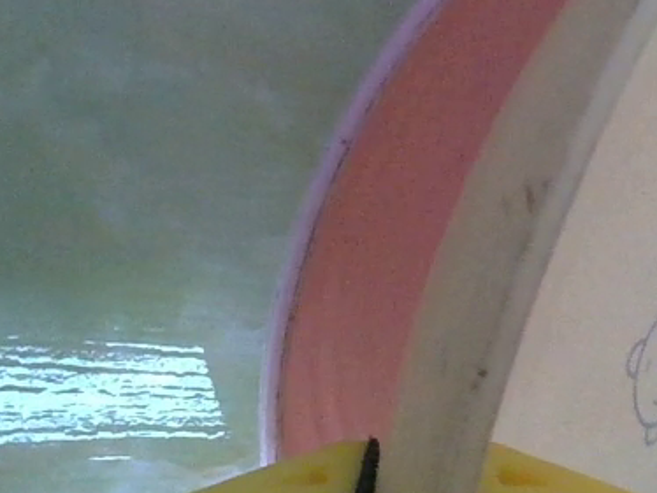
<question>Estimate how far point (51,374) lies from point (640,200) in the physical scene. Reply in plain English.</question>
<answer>Roughly 102 mm in a straight line.</answer>
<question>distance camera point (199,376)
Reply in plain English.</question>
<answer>130 mm from the camera.</answer>
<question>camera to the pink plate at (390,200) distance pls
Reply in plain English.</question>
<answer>It's 125 mm away.</answer>
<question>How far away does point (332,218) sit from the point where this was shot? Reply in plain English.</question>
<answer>126 mm from the camera.</answer>
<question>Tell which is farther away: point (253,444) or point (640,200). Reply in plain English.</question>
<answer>Point (253,444), I'd say.</answer>
